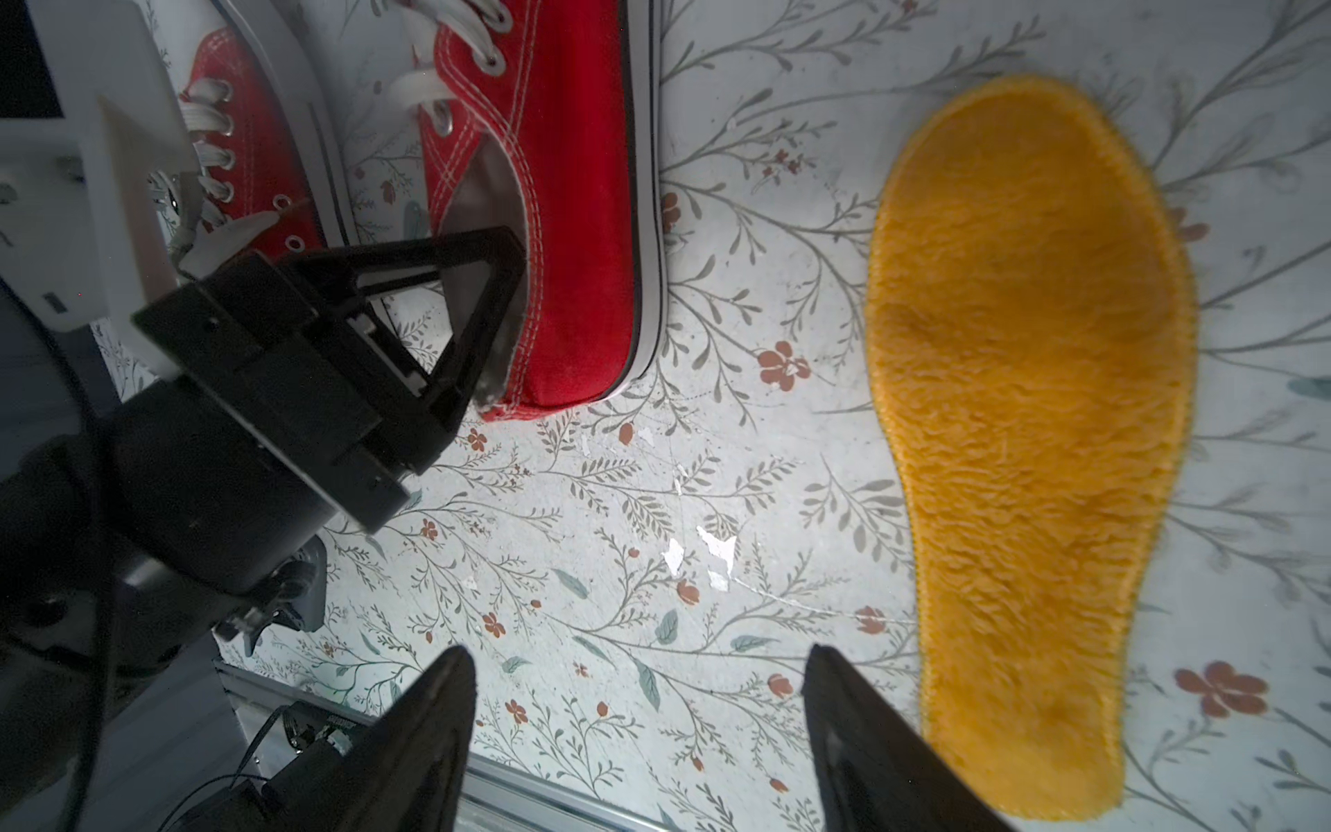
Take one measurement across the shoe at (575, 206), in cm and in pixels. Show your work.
Physical size ≈ 8.2 cm
Edge pixels: (429, 210), (657, 204)
Apparent size = √((657 − 429)² + (210 − 204)²) = 228 px
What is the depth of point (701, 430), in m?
0.207
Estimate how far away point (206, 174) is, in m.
0.232
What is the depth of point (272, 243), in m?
0.232
